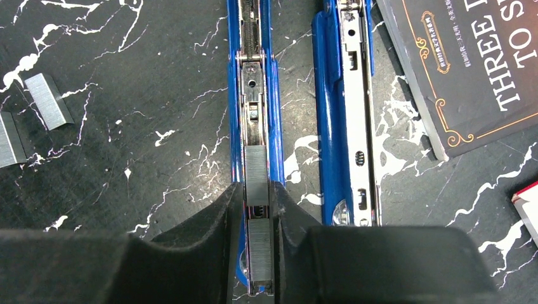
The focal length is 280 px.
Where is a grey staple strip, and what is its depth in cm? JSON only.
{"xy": [260, 268], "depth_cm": 15.7}
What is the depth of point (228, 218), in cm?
11.7
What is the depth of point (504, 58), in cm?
16.9
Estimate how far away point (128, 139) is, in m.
0.182
